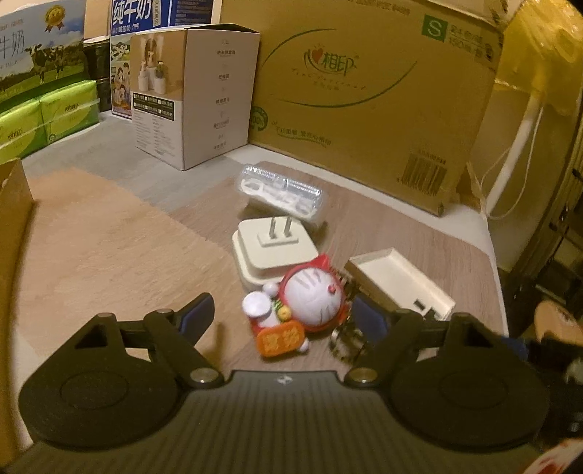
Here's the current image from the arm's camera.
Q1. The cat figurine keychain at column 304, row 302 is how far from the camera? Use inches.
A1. 6.4

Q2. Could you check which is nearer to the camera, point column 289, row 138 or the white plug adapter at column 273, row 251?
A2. white plug adapter at column 273, row 251

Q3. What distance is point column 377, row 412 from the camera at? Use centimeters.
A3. 4.6

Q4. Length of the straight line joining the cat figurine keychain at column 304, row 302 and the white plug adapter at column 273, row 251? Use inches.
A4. 2.1

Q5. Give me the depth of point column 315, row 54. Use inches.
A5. 11.5

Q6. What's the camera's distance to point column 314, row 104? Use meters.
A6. 0.334

